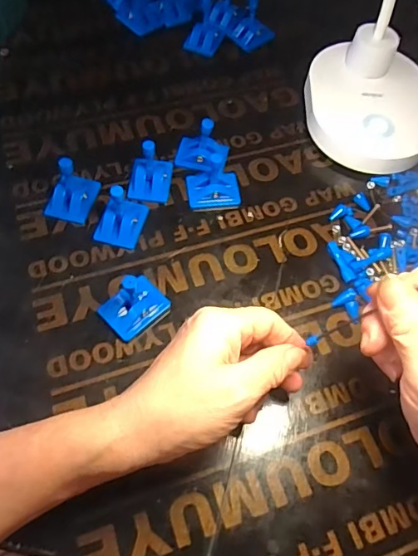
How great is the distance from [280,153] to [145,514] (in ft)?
1.045

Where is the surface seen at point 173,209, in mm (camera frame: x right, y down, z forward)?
(-31, -59, 401)

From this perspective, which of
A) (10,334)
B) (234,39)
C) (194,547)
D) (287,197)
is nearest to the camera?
(194,547)

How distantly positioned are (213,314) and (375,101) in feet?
0.985

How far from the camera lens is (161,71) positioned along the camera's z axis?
1.590 feet

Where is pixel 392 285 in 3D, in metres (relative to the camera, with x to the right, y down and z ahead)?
(0.097, 0.004, 0.247)

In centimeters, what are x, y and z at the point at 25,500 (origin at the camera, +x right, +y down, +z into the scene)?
(-9.4, 11.4, 24.2)

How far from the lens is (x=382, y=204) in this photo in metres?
0.414

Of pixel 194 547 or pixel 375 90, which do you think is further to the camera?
pixel 375 90

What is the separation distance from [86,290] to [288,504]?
0.205 m

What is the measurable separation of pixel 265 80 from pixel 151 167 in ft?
0.578

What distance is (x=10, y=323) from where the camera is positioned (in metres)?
0.344

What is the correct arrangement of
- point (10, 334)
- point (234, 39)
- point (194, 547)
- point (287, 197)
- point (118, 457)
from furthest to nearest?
point (234, 39), point (287, 197), point (10, 334), point (194, 547), point (118, 457)

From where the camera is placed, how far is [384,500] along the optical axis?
30.3 cm

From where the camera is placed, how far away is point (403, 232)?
15.73 inches

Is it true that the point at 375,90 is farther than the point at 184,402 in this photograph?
Yes

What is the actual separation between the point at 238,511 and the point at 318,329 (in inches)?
5.50

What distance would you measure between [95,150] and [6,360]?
204 mm

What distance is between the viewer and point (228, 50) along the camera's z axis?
0.506 m

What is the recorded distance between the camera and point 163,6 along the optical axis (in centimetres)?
51.6

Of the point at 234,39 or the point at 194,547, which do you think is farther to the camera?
the point at 234,39

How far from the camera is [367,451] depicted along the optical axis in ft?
1.038

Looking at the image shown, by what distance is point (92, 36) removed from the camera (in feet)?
1.644
